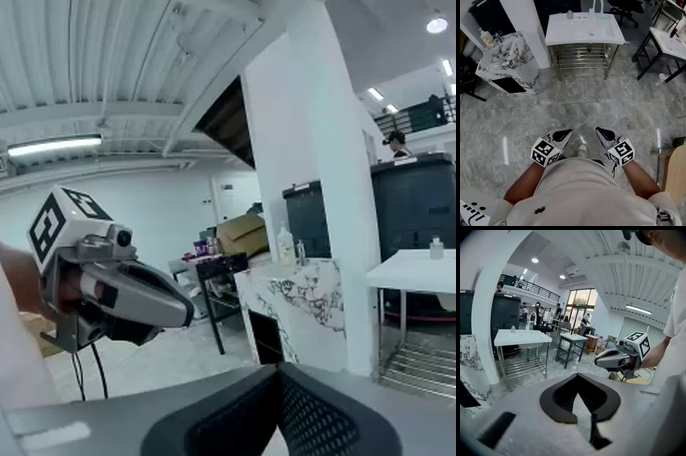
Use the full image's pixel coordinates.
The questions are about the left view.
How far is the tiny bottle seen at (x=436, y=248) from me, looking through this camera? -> 72.2 centimeters
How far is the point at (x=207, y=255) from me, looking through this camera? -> 254.7 centimeters
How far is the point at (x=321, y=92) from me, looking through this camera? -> 111.1 centimeters
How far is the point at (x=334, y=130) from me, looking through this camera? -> 107.2 centimeters
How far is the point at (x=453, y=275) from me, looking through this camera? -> 48.7 centimeters
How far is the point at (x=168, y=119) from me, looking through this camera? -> 294.9 centimeters
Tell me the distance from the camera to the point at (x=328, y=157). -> 112.8 centimeters
